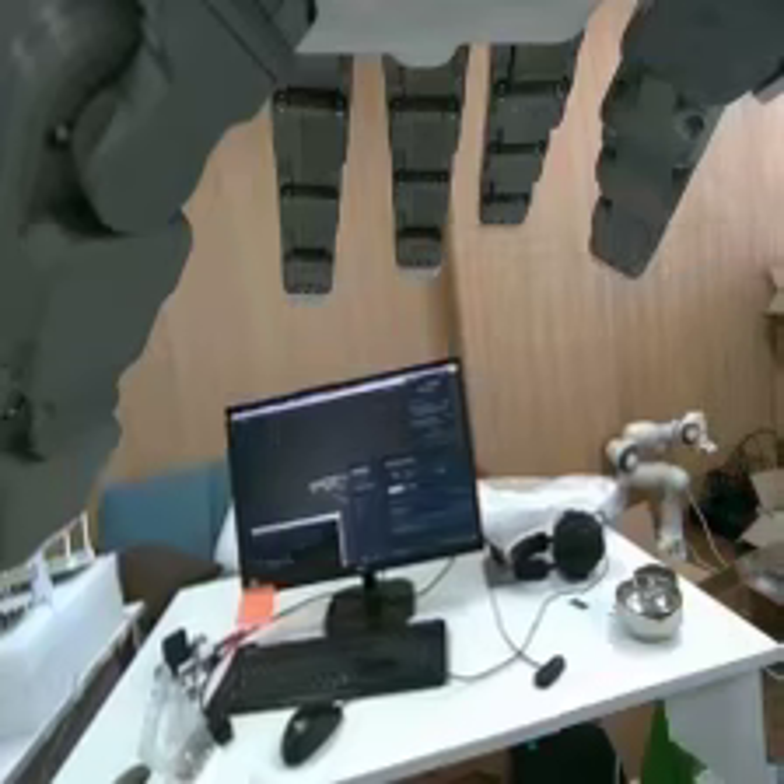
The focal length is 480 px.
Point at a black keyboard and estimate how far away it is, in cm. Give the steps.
Pixel: (411, 656)
Edges: (221, 683), (447, 652)
Apparent size = √((447 - 221)² + (683 - 652)²) = 228 px
True size ≈ 42.7 cm
Distance from the camera = focal length × true size / apparent size = 480 × 42.7 / 228 = 89.9 cm
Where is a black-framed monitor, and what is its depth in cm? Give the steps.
Pixel: (365, 477)
Edges: (237, 517), (473, 483)
Apparent size = √((473 - 237)² + (517 - 483)²) = 238 px
True size ≈ 52.0 cm
Distance from the camera = focal length × true size / apparent size = 480 × 52.0 / 238 = 104.9 cm
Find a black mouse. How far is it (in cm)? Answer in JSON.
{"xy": [309, 729], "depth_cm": 72.5}
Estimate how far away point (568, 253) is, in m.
2.704
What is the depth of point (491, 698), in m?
0.771
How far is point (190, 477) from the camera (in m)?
2.271
